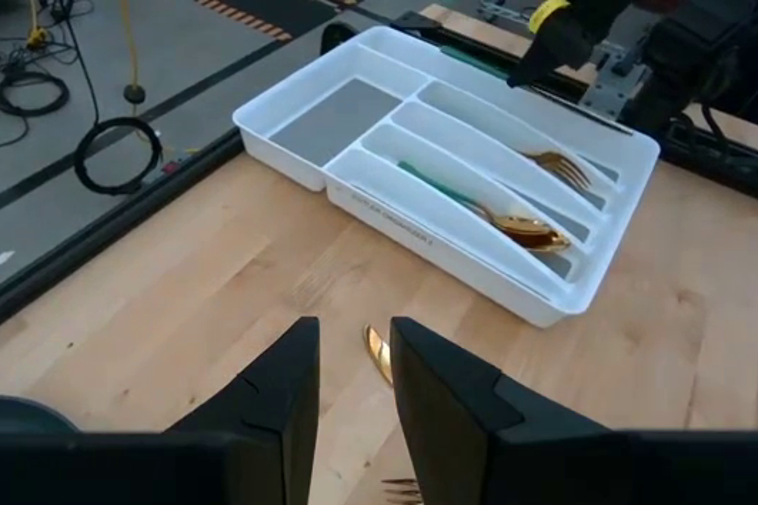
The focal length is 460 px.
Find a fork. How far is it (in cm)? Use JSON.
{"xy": [551, 161], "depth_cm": 53.4}
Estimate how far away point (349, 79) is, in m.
0.63
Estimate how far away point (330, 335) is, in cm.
40.0
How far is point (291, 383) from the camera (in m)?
0.07
